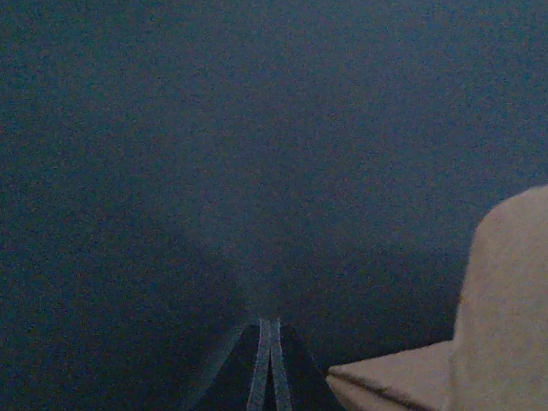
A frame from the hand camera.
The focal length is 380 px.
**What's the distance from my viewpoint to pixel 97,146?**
Around 10.4 centimetres.

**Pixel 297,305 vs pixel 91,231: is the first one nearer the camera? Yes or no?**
no

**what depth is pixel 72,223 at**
9.8 centimetres.

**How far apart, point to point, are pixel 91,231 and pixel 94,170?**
Somewhere around 1.7 centimetres.

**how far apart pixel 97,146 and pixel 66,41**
Approximately 3.1 centimetres.

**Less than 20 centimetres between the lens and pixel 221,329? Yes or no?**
yes

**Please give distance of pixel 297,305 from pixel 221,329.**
I'd say 2.6 centimetres.

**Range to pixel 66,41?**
The camera is 10.5 centimetres from pixel 66,41.

